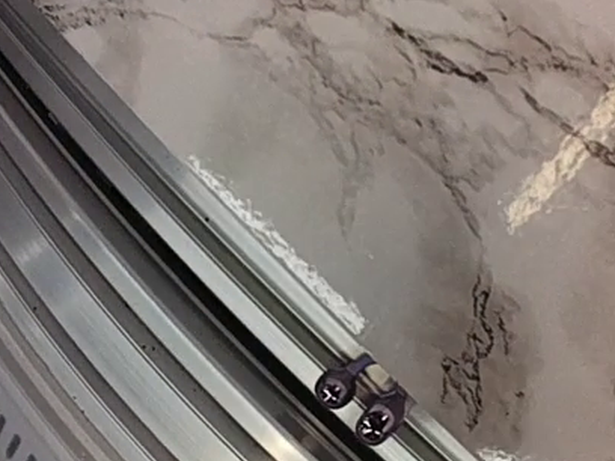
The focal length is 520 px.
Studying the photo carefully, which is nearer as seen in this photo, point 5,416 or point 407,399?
point 407,399

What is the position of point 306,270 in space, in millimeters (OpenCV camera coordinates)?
(0, 11, 145)

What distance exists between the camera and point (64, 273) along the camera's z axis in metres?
0.172

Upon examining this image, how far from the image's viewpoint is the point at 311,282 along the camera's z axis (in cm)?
14.5

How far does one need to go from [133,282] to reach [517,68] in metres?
0.133

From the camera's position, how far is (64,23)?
6.70 inches

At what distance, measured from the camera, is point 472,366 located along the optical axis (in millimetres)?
132

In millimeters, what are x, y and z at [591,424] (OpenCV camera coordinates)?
(78, 53, 122)

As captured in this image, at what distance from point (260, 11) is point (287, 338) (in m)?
0.098

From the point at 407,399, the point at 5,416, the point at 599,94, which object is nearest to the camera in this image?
the point at 599,94

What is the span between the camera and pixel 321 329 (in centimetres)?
14.7

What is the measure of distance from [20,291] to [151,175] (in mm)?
76

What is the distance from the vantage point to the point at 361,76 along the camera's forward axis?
139 millimetres

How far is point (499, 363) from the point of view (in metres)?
0.130

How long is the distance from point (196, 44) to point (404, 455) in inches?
5.54

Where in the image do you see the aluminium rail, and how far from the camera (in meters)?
[130,344], 0.165 meters

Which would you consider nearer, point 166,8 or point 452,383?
point 452,383

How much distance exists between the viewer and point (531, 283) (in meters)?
0.127
